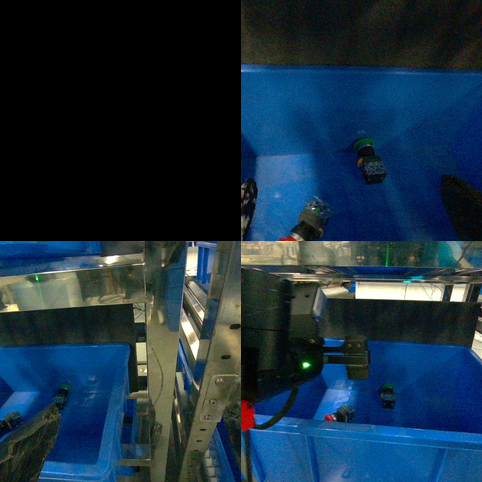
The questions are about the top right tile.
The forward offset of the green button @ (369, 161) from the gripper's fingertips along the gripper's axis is 21 centimeters.
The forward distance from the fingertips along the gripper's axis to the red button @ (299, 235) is 9 centimeters.
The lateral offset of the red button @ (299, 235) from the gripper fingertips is 4 centimeters to the left.
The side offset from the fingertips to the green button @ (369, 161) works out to 5 centimeters to the right.
